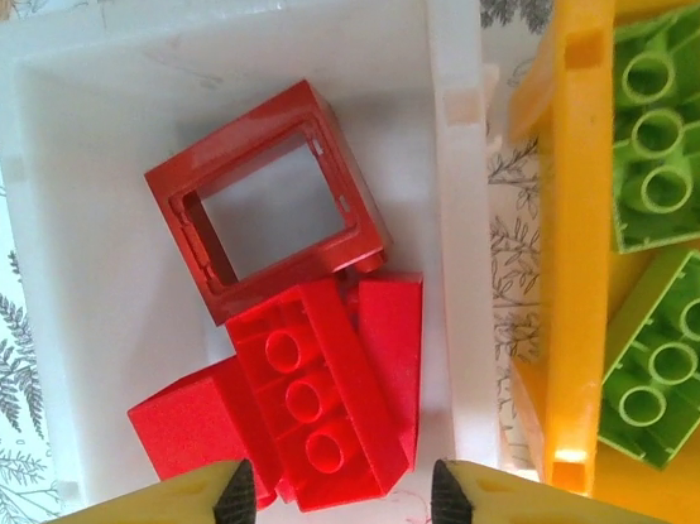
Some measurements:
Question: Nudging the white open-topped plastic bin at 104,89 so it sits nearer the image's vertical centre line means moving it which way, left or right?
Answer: right

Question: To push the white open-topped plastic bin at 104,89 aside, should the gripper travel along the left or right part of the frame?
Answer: left

